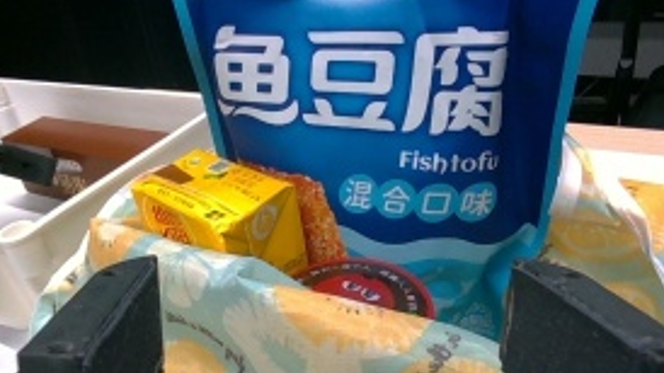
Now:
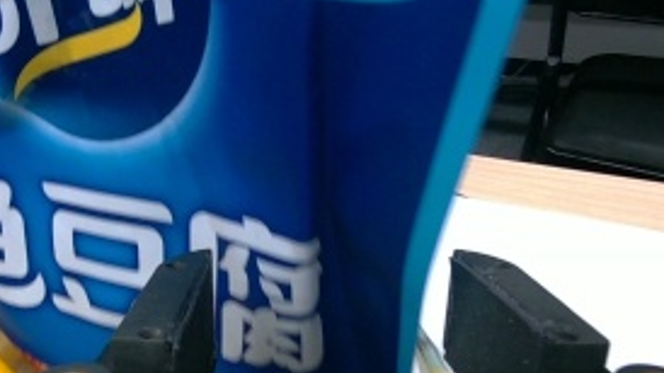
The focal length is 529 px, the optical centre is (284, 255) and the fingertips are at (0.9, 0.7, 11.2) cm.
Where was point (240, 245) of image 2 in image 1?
[454, 46]
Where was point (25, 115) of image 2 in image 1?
out of view
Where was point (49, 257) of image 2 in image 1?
[306, 85]
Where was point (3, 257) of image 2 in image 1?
[270, 90]
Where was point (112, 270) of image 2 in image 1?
[355, 84]
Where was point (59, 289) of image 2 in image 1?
[309, 108]
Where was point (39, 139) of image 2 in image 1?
[310, 3]
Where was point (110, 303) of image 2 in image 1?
[350, 111]
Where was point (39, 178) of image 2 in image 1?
[306, 29]
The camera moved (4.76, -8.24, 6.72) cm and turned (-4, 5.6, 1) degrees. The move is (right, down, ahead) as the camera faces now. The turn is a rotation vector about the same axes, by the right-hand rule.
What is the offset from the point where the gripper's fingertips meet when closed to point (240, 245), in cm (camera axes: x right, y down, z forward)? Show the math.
Same point in image 1: (454, 46)
Lens distortion: small
Without the rotation = (454, 46) rotated by (4, -5.6, -1) degrees = (399, 6)
Disparity in y = 6 - 245 = -239 px
Pixels from centre = 6 - 255 = -249 px
Depth = (focal length × move down - pixels from centre × move ahead) / disparity = (529 × (-8.24) - (-249) × 6.72) / (-239) = (-4358.96 - (-1673.28)) / (-239) = -2685.68 / (-239) = 11.2 cm
Right of the camera = (x - centre x) × depth / focal length = (240 - 284) × 11.2 / 529 = -0.9 cm
Down from the camera = (y - centre y) × depth / focal length = (245 - 255) × 11.2 / 529 = -0.2 cm
Offset = (right, down, depth) - fingertips = (-0.9, -0.2, 11.2) - (0.9, 0.7, 11.2) = (-1.8, -0.9, 0.0) cm
Between the fingers? yes
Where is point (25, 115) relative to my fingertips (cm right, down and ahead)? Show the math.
Same point in image 1: out of view, so can't triangulate
Estimated depth ≈ 12.2 cm
Right of the camera = (x - centre x) × depth / focal length = (25 - 284) × 12.2 / 529 = -6.0 cm
Down from the camera = (y - centre y) × depth / focal length = (115 - 255) × 12.2 / 529 = -3.2 cm
Offset = (right, down, depth) - fingertips = (-6.0, -3.2, 12.2) - (0.9, 0.7, 11.2) = (-6.9, -3.9, 1.0) cm
Between the fingers? no
